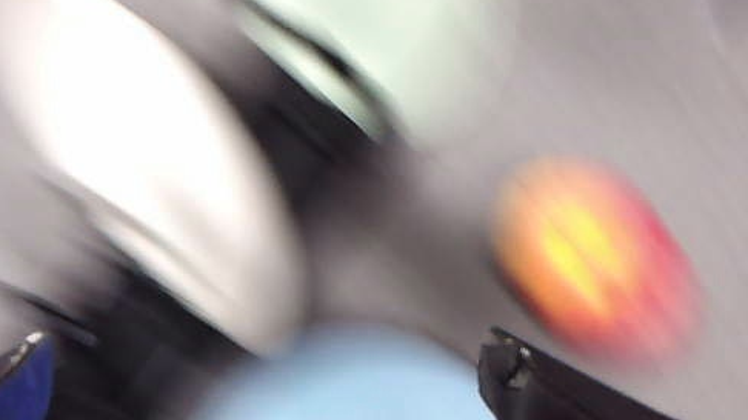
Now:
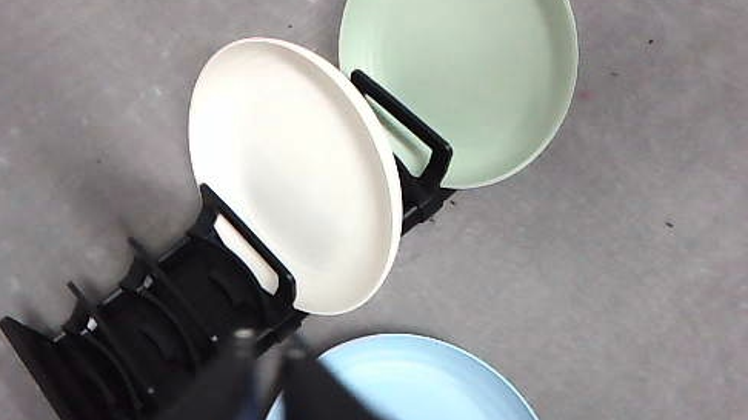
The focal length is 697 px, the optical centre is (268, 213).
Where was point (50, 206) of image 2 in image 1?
out of view
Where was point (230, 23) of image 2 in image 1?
out of view
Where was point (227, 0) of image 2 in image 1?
out of view
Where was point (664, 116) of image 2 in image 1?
out of view
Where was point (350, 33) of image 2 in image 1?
out of view
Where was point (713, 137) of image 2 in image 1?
out of view
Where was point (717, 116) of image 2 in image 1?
out of view
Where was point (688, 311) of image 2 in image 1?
out of view
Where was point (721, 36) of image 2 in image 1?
out of view
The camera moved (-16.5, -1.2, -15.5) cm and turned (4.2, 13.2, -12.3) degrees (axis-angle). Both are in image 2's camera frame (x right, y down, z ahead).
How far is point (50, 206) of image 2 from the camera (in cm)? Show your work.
In image 1: out of view, so can't triangulate
Estimated depth: about 61.4 cm
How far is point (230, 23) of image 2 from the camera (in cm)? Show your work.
In image 1: out of view, so can't triangulate
Estimated depth: about 69.2 cm
